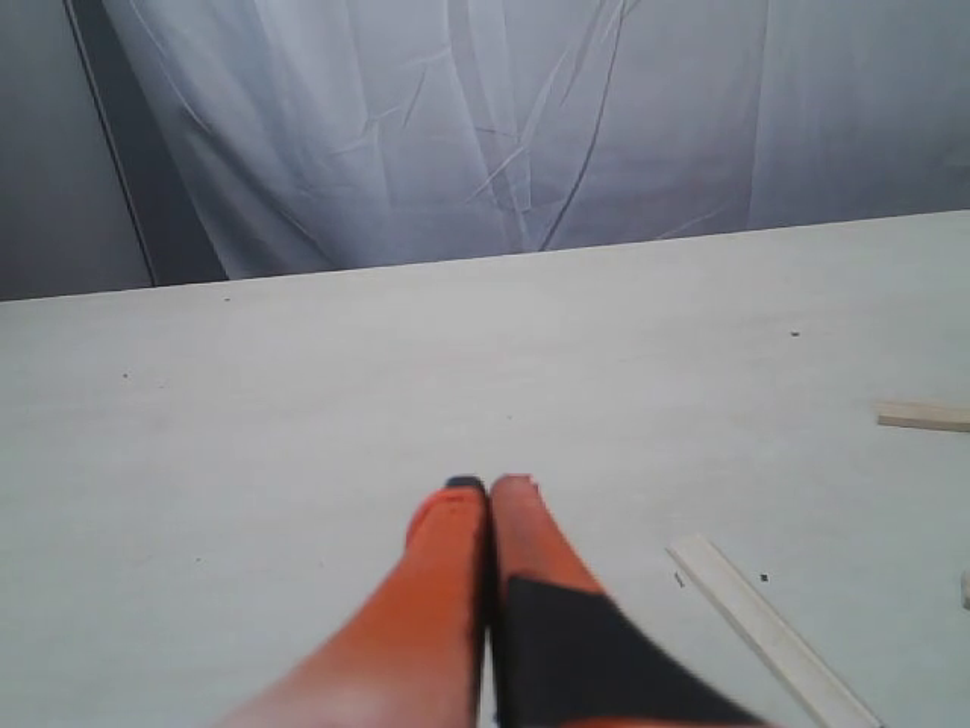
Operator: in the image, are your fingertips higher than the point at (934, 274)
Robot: No.
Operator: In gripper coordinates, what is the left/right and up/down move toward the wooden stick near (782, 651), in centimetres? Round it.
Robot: The alignment correction needed for the wooden stick near (782, 651) in the gripper frame is 12 cm to the right and 17 cm down.
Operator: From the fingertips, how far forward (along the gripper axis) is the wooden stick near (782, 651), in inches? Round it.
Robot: 6 in along the approach axis.
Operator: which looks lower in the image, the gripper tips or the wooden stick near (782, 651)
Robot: In the image, the wooden stick near (782, 651) appears lower than the gripper tips.
